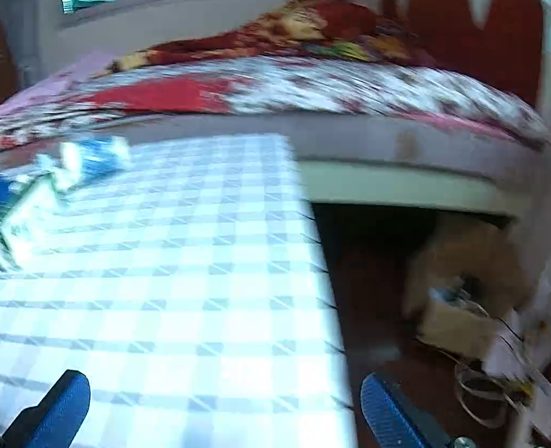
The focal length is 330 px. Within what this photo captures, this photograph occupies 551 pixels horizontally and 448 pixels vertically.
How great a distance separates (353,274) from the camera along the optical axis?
2.970ft

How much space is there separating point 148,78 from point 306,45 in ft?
2.474

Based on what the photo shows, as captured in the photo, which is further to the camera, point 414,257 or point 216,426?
point 414,257

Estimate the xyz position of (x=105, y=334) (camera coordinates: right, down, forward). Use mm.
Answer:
(-115, 73, 194)

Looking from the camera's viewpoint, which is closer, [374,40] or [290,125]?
[290,125]

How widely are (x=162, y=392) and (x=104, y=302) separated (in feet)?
0.317

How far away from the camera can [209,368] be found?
0.176 metres

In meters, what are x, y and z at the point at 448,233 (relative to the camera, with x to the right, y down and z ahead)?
(0.481, 0.009, 0.827)

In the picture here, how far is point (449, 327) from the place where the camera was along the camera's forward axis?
655 mm

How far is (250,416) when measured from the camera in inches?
5.92

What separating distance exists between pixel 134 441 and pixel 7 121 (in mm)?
809

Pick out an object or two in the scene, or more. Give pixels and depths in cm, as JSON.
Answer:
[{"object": "table", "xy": [167, 327], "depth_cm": 20.2}, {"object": "wrapper", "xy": [97, 157], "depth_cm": 39.7}, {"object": "carton", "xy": [20, 231], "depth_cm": 26.7}, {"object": "cardboard box", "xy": [456, 294], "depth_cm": 77.6}]

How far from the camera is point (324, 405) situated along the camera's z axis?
6.12 inches

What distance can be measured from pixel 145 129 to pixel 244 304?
0.487 m

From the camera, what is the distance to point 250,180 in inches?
15.37

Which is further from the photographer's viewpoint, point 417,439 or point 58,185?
point 58,185

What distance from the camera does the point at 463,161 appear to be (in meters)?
0.656

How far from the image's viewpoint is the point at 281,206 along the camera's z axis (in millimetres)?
337
